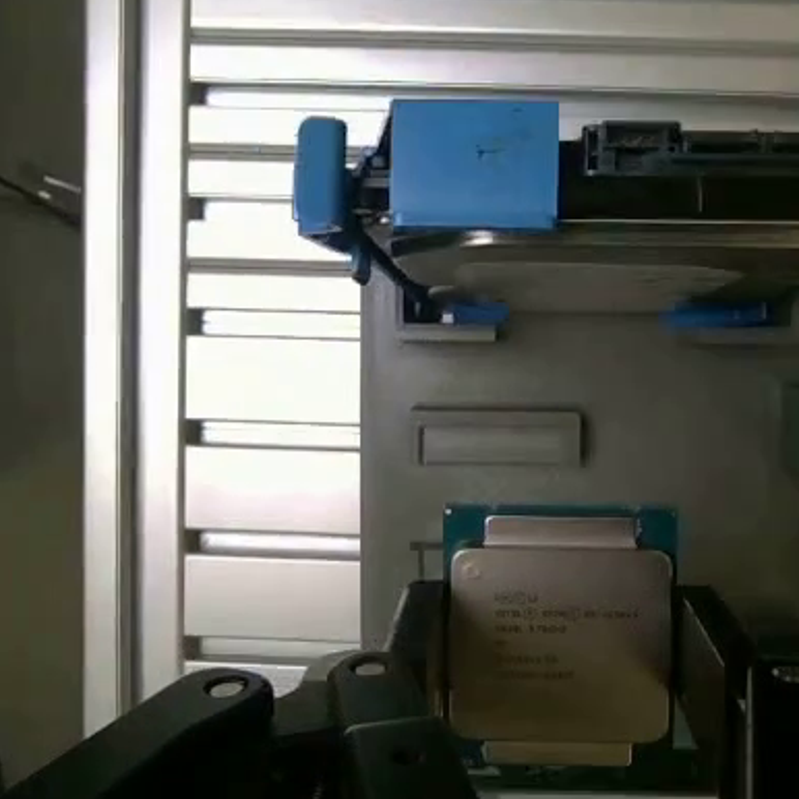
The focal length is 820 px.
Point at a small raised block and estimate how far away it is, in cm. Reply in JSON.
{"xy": [499, 433], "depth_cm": 27.0}
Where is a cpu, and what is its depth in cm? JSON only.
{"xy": [559, 644], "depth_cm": 14.6}
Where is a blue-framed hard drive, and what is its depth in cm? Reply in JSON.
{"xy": [661, 185], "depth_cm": 12.9}
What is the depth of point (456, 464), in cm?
27.2
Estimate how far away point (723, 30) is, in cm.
27.8
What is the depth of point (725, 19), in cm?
27.8
